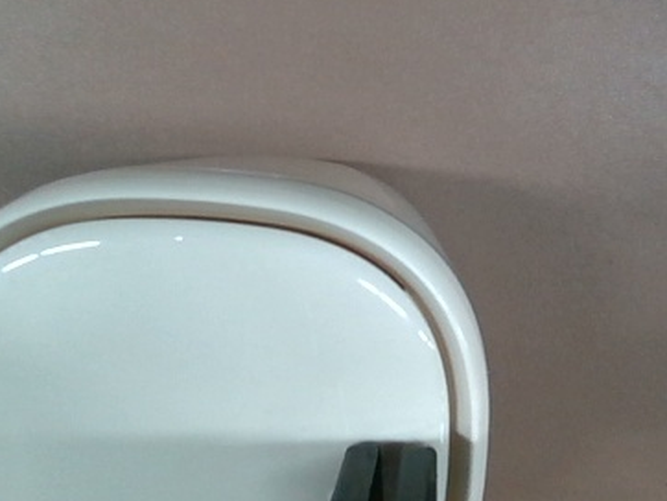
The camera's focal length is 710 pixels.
1. Let me know the depth of the glossy white lid at x=198, y=391. Measure in m.
around 0.158 meters
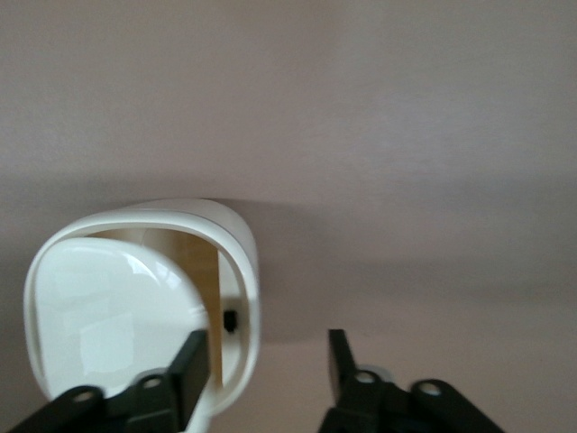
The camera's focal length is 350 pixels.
2. Let me know the depth of the point at x=488, y=65. Measure in m.
around 0.319 meters
